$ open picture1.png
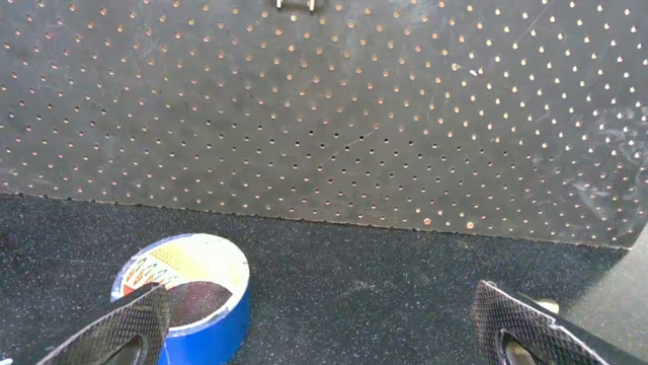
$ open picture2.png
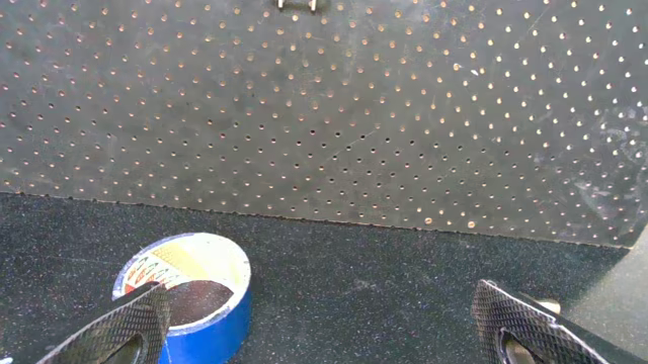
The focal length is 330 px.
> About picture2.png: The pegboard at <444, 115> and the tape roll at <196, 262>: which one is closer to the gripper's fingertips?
The tape roll
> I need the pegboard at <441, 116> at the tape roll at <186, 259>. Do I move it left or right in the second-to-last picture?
Left
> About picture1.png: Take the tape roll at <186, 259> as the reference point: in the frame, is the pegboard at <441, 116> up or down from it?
Up
